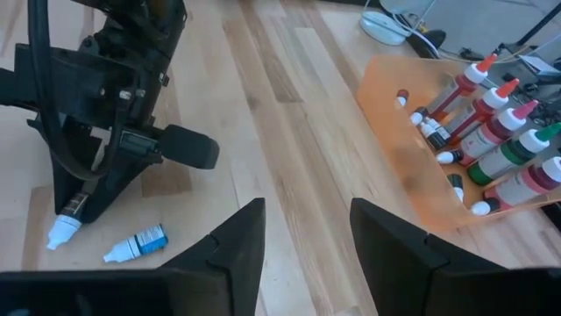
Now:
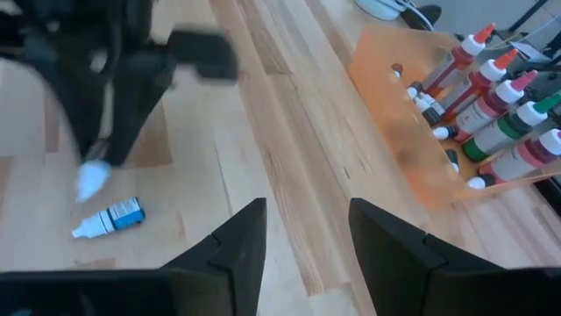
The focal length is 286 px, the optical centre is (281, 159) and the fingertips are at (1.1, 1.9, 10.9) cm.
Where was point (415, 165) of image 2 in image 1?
[420, 190]
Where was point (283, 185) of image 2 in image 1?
[294, 211]
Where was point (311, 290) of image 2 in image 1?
[321, 312]
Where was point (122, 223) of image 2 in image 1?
[148, 249]
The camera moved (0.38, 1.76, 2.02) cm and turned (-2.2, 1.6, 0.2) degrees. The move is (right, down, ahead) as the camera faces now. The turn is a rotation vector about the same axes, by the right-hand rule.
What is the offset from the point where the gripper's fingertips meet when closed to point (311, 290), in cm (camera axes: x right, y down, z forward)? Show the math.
In image 1: (321, 312)
Lens distortion: small
Without the rotation = (321, 312) rotated by (2.2, -1.6, -0.2) degrees = (313, 298)
Disparity in y = 298 - 290 = 8 px, too small to triangulate
Estimated depth ≈ 24.5 cm
Right of the camera = (x - centre x) · depth / focal length = (311 - 281) · 24.5 / 286 = 2.6 cm
Down from the camera = (y - centre y) · depth / focal length = (290 - 159) · 24.5 / 286 = 11.2 cm
Offset = (right, down, depth) - fingertips = (2.6, 11.2, 24.5) - (1.1, 1.9, 10.9) = (1.5, 9.3, 13.6) cm
Would the fingertips close on that exact spot? no
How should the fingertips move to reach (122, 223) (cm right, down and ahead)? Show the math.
In image 1: (148, 249)
Lens distortion: small
Without the rotation = (148, 249) rotated by (2.2, -1.6, -0.2) degrees = (140, 239)
Disparity in x = 140 - 122 = 18 px
Pixels from centre = 140 - 281 = -141 px
Depth = (focal length · move right - pixels from centre · move ahead) / disparity = (286 · 0.38 - (-141) · 2.02) / 18 = (108.68 - (-284.82)) / 18 = 393.5 / 18 = 21.9 cm
Right of the camera = (x - centre x) · depth / focal length = (122 - 281) · 21.9 / 286 = -12.2 cm
Down from the camera = (y - centre y) · depth / focal length = (223 - 159) · 21.9 / 286 = 4.9 cm
Offset = (right, down, depth) - fingertips = (-12.2, 4.9, 21.9) - (1.1, 1.9, 10.9) = (-13.3, 3.0, 11.0) cm
Would the fingertips close on that exact spot? no
